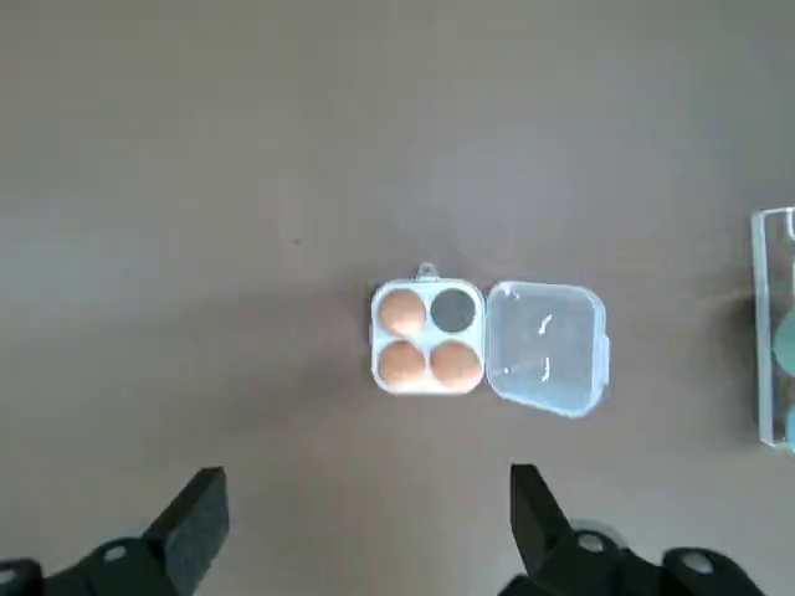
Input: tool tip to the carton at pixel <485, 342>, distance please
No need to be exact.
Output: 29 cm
